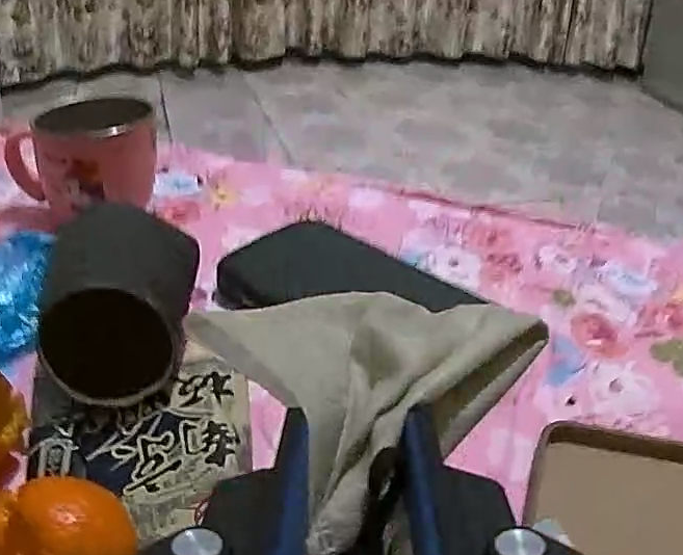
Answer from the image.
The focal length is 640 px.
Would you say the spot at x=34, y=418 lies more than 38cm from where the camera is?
no
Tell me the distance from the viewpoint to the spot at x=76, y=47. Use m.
roughly 2.08m
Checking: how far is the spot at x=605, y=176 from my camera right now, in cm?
roughly 173cm
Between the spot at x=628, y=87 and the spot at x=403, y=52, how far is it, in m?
roughly 1.08m
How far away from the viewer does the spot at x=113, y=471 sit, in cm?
roughly 22cm
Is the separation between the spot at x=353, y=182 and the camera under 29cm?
no
